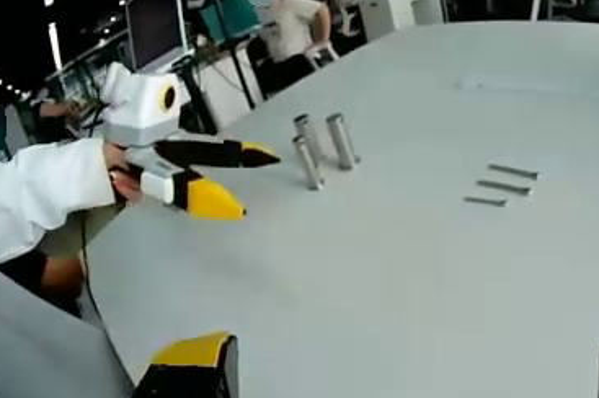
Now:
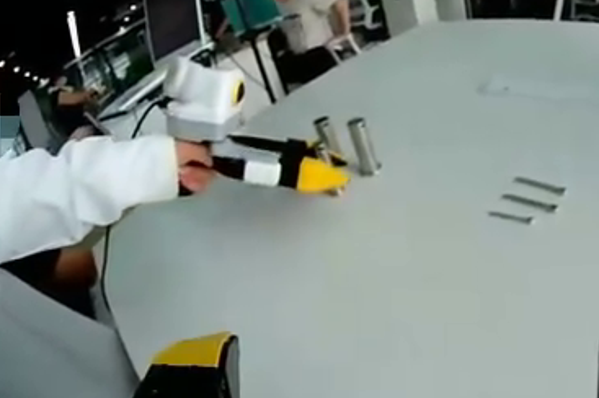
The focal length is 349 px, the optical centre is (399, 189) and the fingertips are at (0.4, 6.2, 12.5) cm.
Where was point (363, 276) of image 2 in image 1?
[344, 263]
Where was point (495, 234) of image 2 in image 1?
[470, 220]
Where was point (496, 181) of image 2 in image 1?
[471, 170]
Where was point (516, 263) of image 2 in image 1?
[492, 244]
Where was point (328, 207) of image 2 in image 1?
[310, 201]
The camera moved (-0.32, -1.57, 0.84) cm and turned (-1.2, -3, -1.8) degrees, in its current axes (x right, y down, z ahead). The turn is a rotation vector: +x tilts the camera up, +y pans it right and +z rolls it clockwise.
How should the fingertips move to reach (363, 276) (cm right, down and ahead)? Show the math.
Same point in image 1: (344, 263)
Lens distortion: small
With the camera's turn undone = (344, 263) rotated by (1.2, 3, 1.8) degrees = (361, 253)
Parallax in y = 253 - 276 = -23 px
Pixels from centre = 253 - 189 = 64 px
Depth = (focal length * move down - pixels from centre * move ahead) / parallax = (349 * (-1.57) - 64 * 0.84) / (-23) = (-547.93 - 53.76) / (-23) = -601.69 / (-23) = 26.2 cm
Right of the camera ≈ -2.8 cm
Down from the camera ≈ 6.7 cm
Offset = (right, down, depth) - fingertips = (-2.8, 6.7, 26.2) - (0.4, 6.2, 12.5) = (-3.2, 0.5, 13.7) cm
If I closed now, would that point be between the fingertips? no
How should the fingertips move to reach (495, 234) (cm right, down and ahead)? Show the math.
Same point in image 1: (470, 220)
Lens distortion: too large to triangulate
Depth by eye ≈ 27.6 cm
Right of the camera ≈ 7.8 cm
Down from the camera ≈ 3.8 cm
Offset = (right, down, depth) - fingertips = (7.8, 3.8, 27.6) - (0.4, 6.2, 12.5) = (7.4, -2.4, 15.1) cm
If I closed now, would that point be between the fingertips? no
